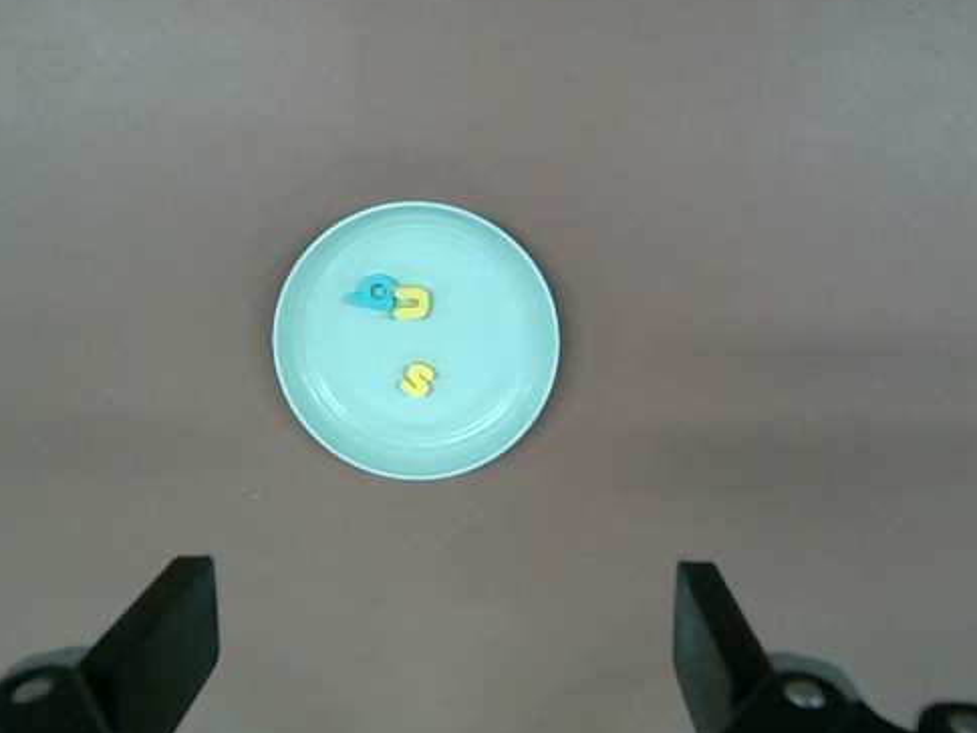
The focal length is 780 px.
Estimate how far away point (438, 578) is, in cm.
60.1
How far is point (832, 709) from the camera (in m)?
0.101
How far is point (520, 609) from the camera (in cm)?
60.7
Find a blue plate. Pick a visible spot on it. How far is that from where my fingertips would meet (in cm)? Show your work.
Where the fingertips would meet: pixel (453, 578), depth ~ 16.4 cm
Blue plate: pixel (488, 331), depth ~ 56.0 cm
Forward = object depth - fingertip depth = 56.0 - 16.4 = 39.6 cm
Right of the fingertips ~ -0.1 cm
Down from the fingertips ~ -3.4 cm
Straight-line distance = sqrt(forward**2 + right**2 + down**2) = sqrt(39.6**2 + (-0.1)**2 + (-3.4)**2) = 39.7 cm
